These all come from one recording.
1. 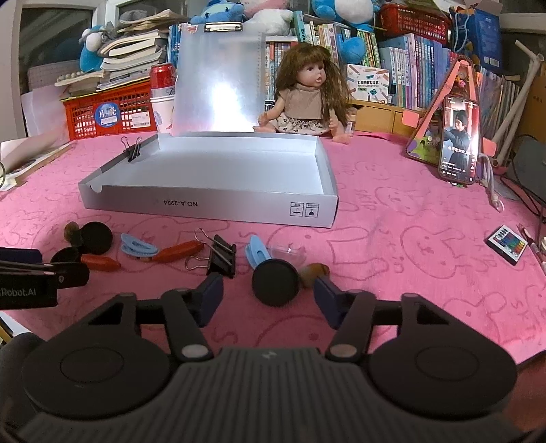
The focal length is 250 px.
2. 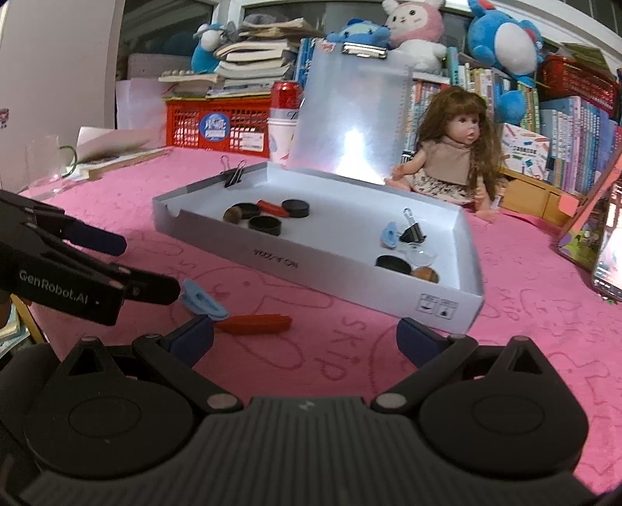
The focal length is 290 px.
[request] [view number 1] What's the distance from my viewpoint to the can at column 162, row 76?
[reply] 49.7 cm
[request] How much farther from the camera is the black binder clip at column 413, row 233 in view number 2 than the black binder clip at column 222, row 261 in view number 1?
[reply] 10.9 cm
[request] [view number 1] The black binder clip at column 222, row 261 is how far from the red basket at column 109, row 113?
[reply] 69.5 cm
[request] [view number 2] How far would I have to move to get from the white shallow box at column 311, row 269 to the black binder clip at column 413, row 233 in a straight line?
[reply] 14.7 cm
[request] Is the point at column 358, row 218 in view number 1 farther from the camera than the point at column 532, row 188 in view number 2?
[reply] Nope
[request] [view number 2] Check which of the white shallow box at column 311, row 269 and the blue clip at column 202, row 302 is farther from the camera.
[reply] The white shallow box
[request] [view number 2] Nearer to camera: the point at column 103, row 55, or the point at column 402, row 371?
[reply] The point at column 402, row 371
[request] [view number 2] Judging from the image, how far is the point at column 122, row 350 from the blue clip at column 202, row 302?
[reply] 9.9 cm
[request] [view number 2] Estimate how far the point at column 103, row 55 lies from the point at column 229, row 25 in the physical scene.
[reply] 36.2 cm
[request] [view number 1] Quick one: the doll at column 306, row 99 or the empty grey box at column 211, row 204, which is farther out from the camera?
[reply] The doll
